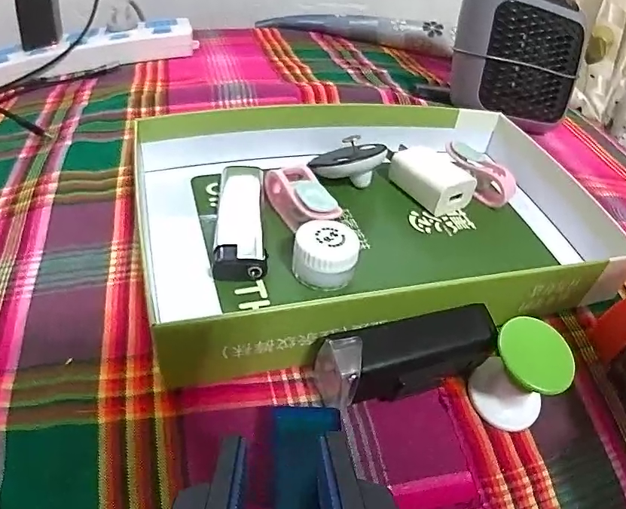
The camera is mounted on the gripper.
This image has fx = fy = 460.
Work out whether the surface at (74, 202) or the surface at (238, 418) is the more distant one. the surface at (74, 202)
Less than 60 cm from the camera: is that where the surface at (98, 61) is? yes
For this image, is the camera closer to the surface at (535, 210) or not, when compared with the surface at (395, 280)? no
What's the camera depth reading for the surface at (35, 109)? Answer in cm. approximately 31.8 cm
Tell me the distance from the viewpoint to the surface at (416, 452). Answer in cm. approximately 14.8 cm
What's the 3D distance the surface at (238, 418) to the surface at (74, 202)? Answer in cm. approximately 15.4 cm
